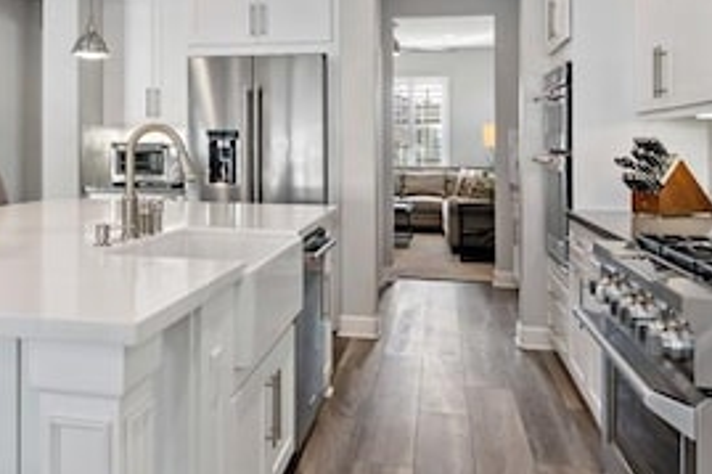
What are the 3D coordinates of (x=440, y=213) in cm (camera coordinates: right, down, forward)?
(93, -32, 961)

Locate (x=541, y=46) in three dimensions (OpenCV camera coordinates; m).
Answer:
(1.07, -1.15, 4.86)

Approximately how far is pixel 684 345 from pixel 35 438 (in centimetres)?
138

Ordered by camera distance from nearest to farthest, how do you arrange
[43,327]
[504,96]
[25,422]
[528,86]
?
[43,327] → [25,422] → [528,86] → [504,96]

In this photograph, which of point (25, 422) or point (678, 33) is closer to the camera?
point (25, 422)

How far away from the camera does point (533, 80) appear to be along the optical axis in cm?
496

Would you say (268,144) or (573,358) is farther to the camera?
(268,144)

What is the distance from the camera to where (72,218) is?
9.77 feet

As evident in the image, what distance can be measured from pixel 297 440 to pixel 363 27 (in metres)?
2.83

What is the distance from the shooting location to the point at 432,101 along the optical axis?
39.6 feet

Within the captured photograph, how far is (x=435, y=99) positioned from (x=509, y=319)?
6.82 metres

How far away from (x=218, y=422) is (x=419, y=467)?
1.43 m

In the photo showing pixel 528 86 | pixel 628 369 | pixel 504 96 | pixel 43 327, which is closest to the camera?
pixel 43 327

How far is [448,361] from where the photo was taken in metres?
4.64

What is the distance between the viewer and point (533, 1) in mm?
4876

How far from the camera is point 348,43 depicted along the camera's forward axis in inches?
197

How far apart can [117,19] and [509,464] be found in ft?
13.2

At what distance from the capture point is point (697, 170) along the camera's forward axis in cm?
381

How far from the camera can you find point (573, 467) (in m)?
3.22

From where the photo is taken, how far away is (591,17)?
12.7ft

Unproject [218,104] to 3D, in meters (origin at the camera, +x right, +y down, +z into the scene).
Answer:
(-0.91, -0.87, 5.09)

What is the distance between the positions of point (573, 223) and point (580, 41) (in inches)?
34.5
